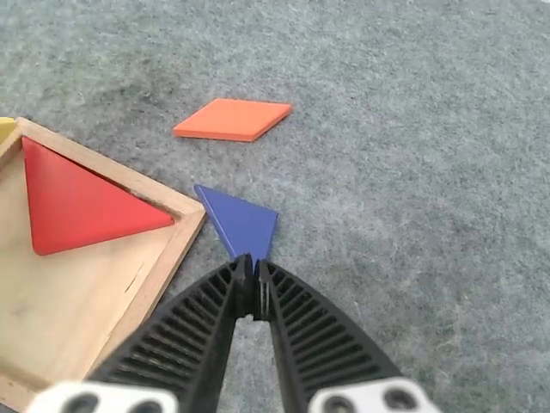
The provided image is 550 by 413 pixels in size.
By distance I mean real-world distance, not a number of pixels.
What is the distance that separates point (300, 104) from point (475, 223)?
0.438 feet

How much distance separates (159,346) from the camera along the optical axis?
0.091 meters

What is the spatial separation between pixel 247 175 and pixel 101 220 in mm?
85

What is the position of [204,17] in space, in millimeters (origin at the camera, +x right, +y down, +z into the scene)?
(-48, -134, 282)

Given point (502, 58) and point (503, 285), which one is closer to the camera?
point (503, 285)

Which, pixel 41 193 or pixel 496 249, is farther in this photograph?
pixel 496 249

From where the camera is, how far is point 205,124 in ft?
0.787

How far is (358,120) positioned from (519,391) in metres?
0.180

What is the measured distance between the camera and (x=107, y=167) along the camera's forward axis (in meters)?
0.225

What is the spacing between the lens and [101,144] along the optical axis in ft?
0.767

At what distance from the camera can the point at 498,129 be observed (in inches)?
10.67

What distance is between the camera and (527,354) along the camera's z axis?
0.698 ft

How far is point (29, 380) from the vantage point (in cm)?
18.1

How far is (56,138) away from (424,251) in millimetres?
226

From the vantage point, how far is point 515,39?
30.7 cm

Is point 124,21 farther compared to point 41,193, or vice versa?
point 124,21

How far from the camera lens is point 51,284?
0.651 ft

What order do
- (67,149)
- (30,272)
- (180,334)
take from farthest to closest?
(67,149) > (30,272) > (180,334)

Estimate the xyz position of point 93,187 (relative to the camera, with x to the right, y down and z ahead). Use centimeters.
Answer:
(-9.6, -0.9, 21.2)

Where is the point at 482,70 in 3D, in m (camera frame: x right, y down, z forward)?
(0.156, -0.099, 0.291)

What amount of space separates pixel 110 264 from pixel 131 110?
99 mm

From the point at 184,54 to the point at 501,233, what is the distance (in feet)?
0.769

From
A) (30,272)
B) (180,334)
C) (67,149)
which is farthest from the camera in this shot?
(67,149)
